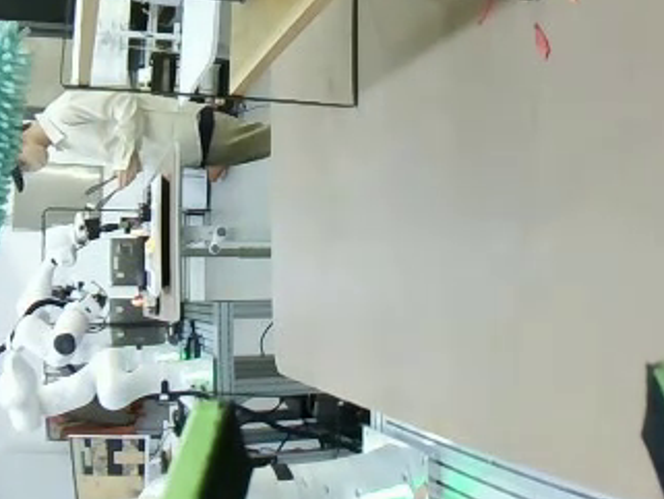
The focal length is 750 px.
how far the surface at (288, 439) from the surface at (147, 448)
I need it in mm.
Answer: 883 millimeters.
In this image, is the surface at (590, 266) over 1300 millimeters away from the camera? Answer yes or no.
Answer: No.
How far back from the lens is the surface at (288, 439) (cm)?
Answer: 272.1 centimeters.
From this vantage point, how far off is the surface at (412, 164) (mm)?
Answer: 768 millimeters.
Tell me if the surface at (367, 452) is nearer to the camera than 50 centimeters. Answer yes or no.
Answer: No.
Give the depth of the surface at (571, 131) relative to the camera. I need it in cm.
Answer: 51.6 centimeters.
